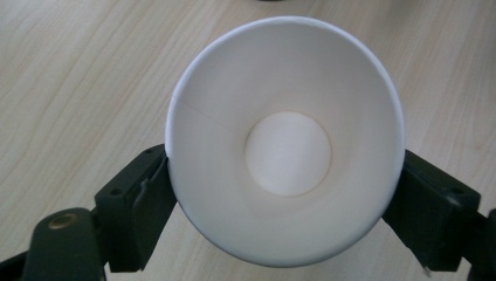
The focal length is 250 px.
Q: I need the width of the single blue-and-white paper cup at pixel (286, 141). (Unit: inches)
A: Close to 2.9 inches.
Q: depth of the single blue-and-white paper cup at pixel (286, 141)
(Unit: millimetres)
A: Around 109 millimetres.
